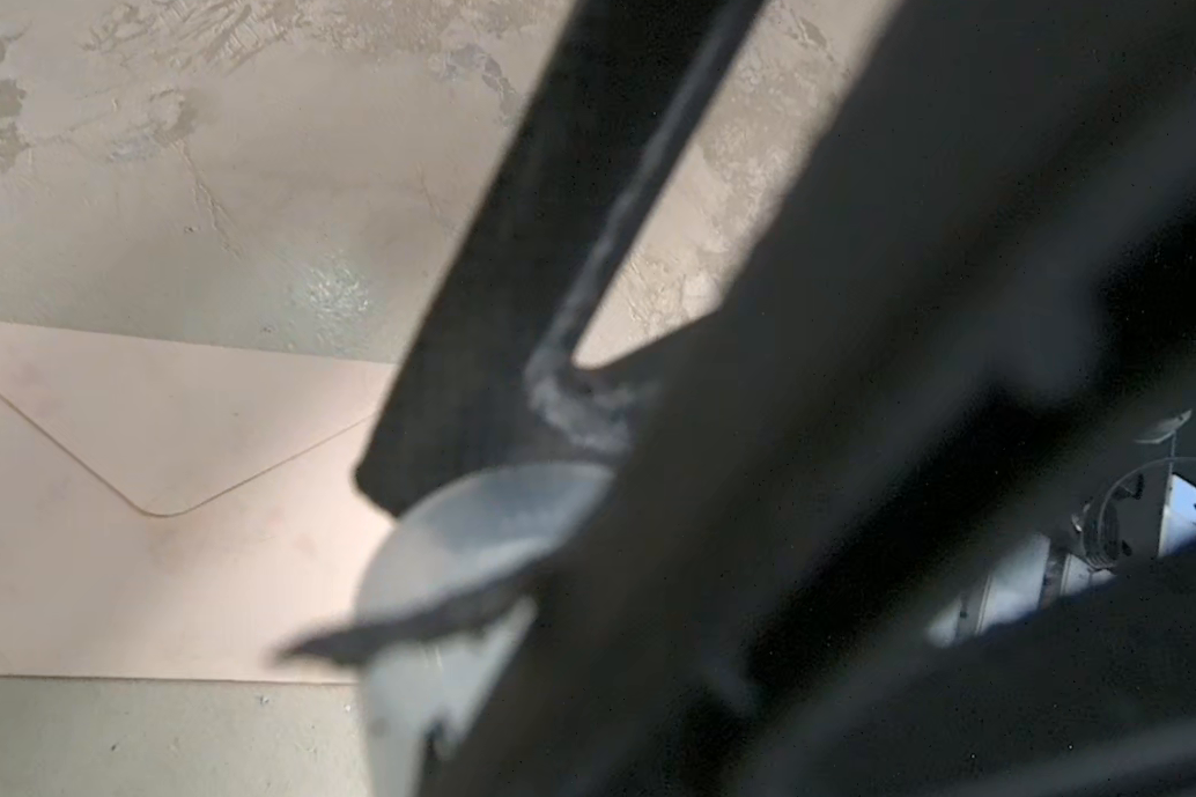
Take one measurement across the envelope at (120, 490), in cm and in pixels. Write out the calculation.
True size ~ 11.1 cm
Endpoints: (101, 676), (137, 339)
Size in pixels = sqrt((137 - 101)**2 + (676 - 339)**2) = 339 px
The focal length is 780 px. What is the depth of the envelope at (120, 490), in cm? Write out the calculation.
Distance = focal length * true size / size in pixels = 780 * 11.1 / 339 = 25.5 cm
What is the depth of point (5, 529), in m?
0.251
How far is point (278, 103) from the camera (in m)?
0.356
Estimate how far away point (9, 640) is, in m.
0.238
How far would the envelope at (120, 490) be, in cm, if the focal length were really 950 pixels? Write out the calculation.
Distance = focal length * true size / size in pixels = 950 * 11.1 / 339 = 31.1 cm
